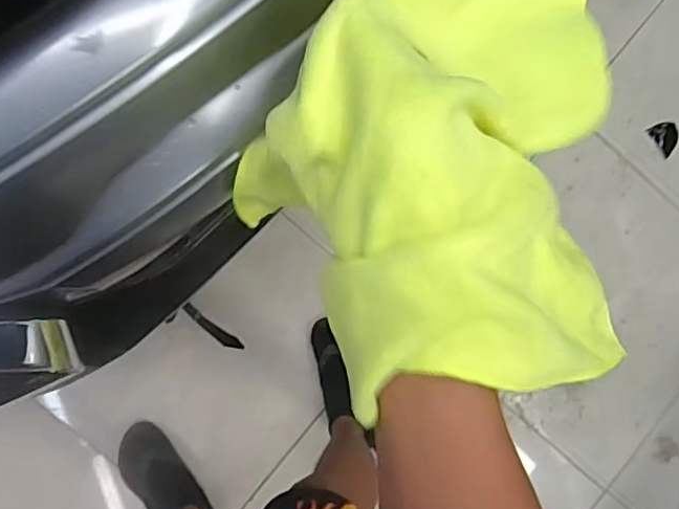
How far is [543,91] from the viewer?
382 millimetres

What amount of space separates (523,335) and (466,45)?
0.193 m

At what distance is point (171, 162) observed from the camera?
1.223 ft

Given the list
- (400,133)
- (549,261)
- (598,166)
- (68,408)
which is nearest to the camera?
(400,133)

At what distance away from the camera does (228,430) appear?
1259mm

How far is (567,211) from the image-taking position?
1334 mm

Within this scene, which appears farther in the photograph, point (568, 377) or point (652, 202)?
point (652, 202)

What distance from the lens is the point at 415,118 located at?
27.4cm

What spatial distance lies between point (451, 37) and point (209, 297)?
0.945 m

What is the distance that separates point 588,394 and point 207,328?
0.841 meters

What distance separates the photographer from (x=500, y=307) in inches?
10.78

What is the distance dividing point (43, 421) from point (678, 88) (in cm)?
153.3

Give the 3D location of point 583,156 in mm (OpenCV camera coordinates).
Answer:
(544, -219, 1316)

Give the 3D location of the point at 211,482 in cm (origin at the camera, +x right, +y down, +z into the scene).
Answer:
(-26.3, 46.9, 126.3)

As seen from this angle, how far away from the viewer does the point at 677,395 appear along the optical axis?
135.6cm

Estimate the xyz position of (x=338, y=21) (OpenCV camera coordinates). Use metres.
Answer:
(0.000, -0.116, 0.297)

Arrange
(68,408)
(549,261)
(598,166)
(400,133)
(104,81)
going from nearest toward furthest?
1. (400,133)
2. (104,81)
3. (549,261)
4. (68,408)
5. (598,166)

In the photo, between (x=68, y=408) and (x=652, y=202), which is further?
(x=652, y=202)

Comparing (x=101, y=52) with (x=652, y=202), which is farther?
(x=652, y=202)

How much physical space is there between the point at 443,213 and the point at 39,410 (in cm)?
119.3

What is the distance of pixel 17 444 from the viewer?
123.1cm

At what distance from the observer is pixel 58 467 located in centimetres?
122.8

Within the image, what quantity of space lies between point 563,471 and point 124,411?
3.069ft
